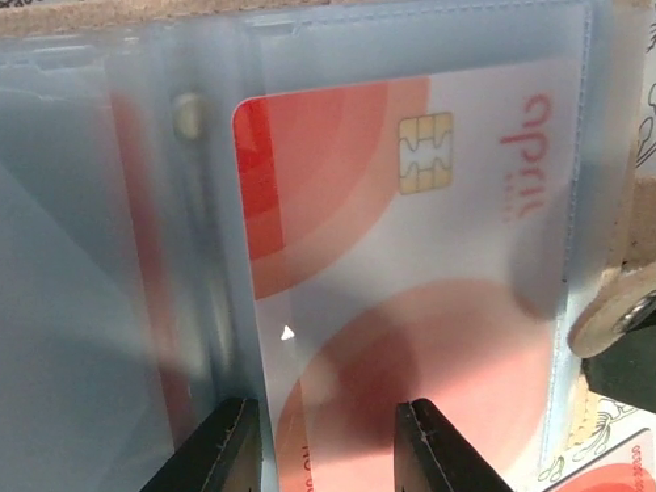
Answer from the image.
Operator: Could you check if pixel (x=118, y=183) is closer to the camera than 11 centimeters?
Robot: yes
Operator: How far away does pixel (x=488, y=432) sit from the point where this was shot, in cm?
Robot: 11.8
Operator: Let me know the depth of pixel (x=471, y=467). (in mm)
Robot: 69
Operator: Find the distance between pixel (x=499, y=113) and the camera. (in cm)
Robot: 8.9
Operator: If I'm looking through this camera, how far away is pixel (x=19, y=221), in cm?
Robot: 7.1
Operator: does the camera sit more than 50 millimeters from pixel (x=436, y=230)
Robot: yes
